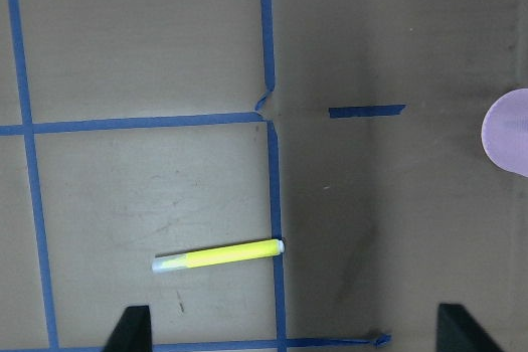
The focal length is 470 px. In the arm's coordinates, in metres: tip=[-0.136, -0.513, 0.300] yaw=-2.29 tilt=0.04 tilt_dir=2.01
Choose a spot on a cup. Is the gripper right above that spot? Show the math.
Cup: at (524, 150)
Where the gripper would land: (277, 157)
Offset right in the picture ≈ 0.199 m
Offset up in the picture ≈ 0.017 m
Picture right, in the arm's axes = (cos(yaw), sin(yaw)) = (cos(-2.29), sin(-2.29)) = (-0.659, -0.752)
Picture up, in the arm's axes = (-sin(yaw), cos(yaw)) = (0.752, -0.659)
Move = offset right × picture right + offset up × picture up = 0.199 × (-0.659, -0.752) + 0.017 × (0.752, -0.659) = (-0.118, -0.161) m
Target = tip + move = (-0.136, -0.513) + (-0.118, -0.161) = (-0.254, -0.674) m
Length of the move = √((-0.118)² + (-0.161)²) = 0.200 m
Lined up (within 0.02 m)? 0.200 ≥ 0.02, so no
